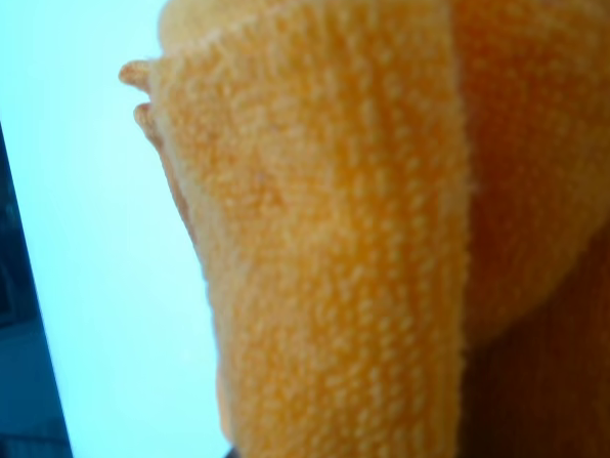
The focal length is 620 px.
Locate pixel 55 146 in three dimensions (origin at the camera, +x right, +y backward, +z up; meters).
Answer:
(-0.140, -0.354, 0.046)

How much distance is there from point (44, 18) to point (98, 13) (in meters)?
0.07

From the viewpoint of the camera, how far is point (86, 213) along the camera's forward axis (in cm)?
34.4

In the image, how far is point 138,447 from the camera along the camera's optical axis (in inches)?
15.16

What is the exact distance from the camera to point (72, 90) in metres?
0.31

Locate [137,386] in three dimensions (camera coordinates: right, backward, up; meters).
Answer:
(-0.095, -0.355, -0.089)

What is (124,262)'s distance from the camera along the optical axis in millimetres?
318

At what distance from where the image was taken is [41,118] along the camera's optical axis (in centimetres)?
36.2

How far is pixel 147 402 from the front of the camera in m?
0.35

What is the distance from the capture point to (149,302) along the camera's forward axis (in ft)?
1.00

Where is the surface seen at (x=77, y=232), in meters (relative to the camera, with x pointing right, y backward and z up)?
(-0.133, -0.367, -0.002)

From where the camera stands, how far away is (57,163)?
360 mm

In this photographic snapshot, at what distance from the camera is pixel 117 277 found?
33.3 cm
